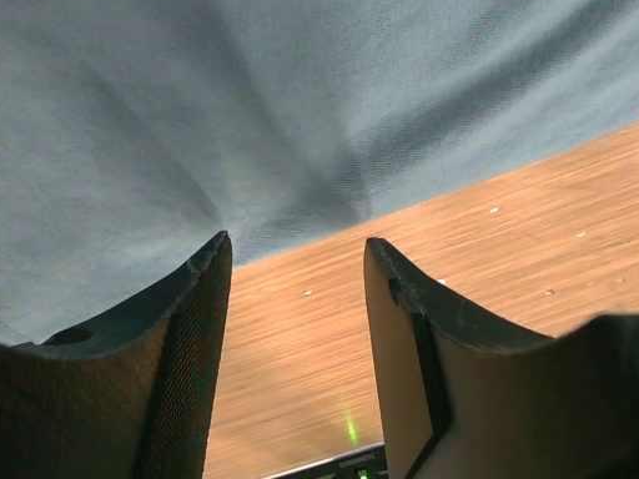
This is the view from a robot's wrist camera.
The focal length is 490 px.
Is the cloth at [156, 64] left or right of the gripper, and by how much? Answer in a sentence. The horizontal offset in the image from the tool tip to the cloth is 0.031m to the left.
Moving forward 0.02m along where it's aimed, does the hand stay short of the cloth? No.
